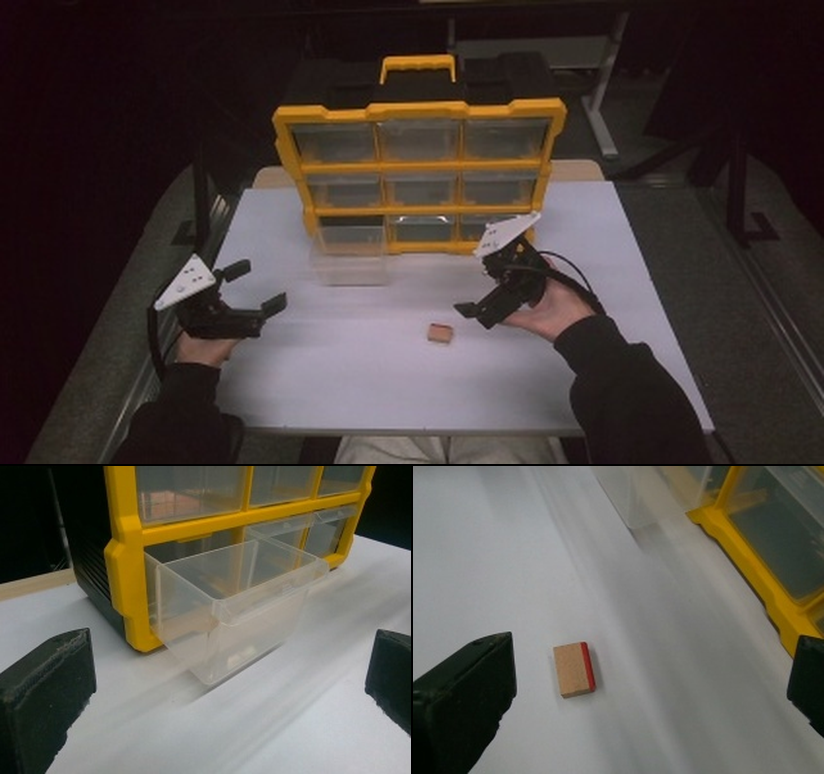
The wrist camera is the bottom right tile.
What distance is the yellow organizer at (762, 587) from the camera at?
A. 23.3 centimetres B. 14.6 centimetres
A. 23.3 centimetres
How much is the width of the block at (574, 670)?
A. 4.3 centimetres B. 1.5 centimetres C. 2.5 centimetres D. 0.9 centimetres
C. 2.5 centimetres
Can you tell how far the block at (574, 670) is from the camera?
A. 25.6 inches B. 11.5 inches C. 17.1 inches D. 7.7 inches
D. 7.7 inches
